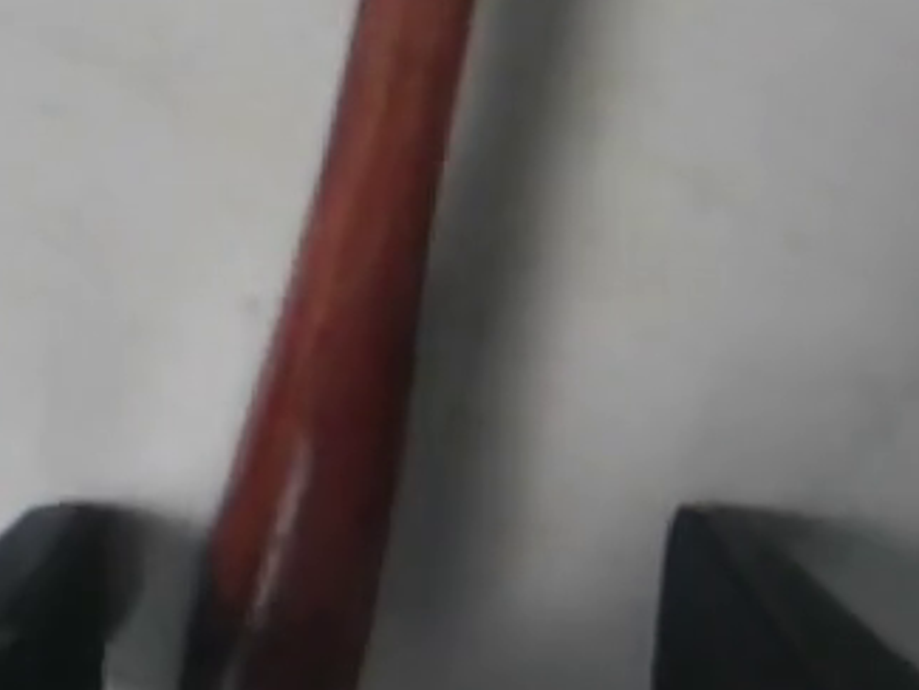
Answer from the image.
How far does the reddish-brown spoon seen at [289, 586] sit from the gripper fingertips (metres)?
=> 0.014m
